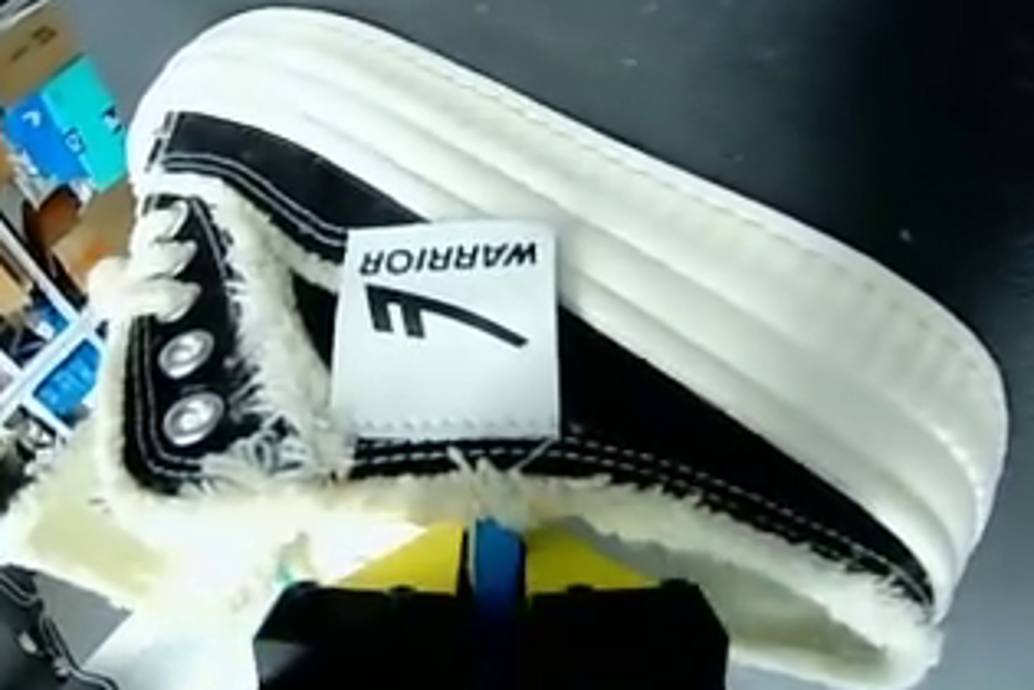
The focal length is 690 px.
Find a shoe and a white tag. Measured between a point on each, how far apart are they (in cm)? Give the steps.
Shoe: at (782, 422), depth ≈ 9.1 cm
White tag: at (448, 313), depth ≈ 10.5 cm
Offset in the image plane ≈ 5.1 cm
Depth offset = 10.5 - 9.1 = 1.4 cm
Straight-line distance = √(offset in the image plane² + depth offset²) = √(5.1² + 1.4²) = 5.3 cm
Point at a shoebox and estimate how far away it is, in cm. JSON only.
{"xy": [31, 50], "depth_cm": 120.6}
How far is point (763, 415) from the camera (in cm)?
9.2
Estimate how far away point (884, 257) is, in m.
0.098
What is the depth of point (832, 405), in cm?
8.9
